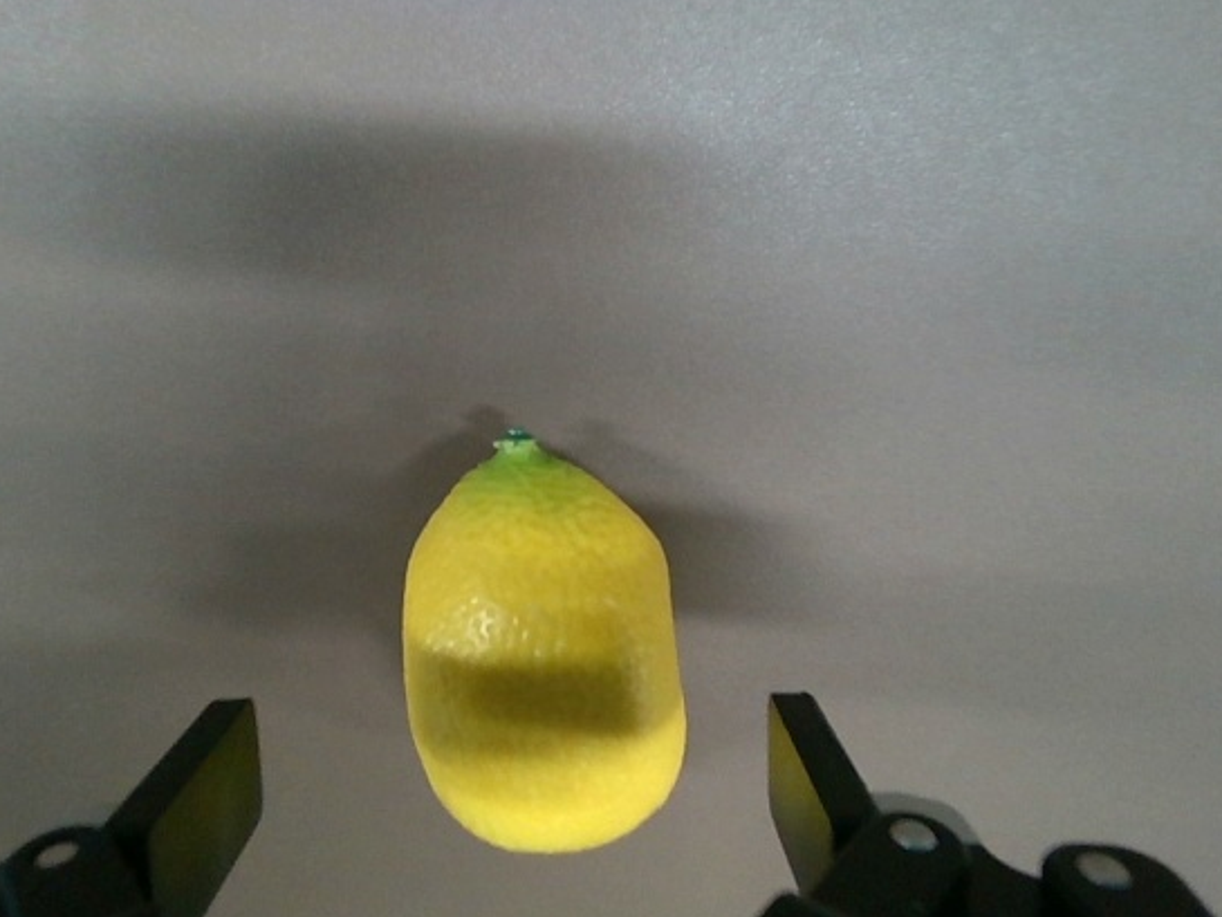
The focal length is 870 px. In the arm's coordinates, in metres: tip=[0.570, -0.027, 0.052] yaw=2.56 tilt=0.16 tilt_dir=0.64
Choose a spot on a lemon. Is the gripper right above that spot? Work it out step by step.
Lemon: pixel (543, 669)
Spot straight below the gripper: (515, 707)
Offset right in the picture ~ 0.005 m
Offset up in the picture ~ 0.008 m
Picture right, in the arm's axes = (cos(yaw), sin(yaw)) = (cos(2.56), sin(2.56)) = (-0.836, 0.549)
Picture up, in the arm's axes = (-sin(yaw), cos(yaw)) = (-0.549, -0.836)
Move = offset right * picture right + offset up * picture up = 0.005 * (-0.836, 0.549) + 0.008 * (-0.549, -0.836) = (-0.009, -0.004) m
Goal = tip + move = (0.570, -0.027) + (-0.009, -0.004) = (0.561, -0.031) m
Length of the move = sqrt((-0.009)**2 + (-0.004)**2) = 0.010 m
Lined up (within 0.02 m)? 0.010 < 0.02, so yes
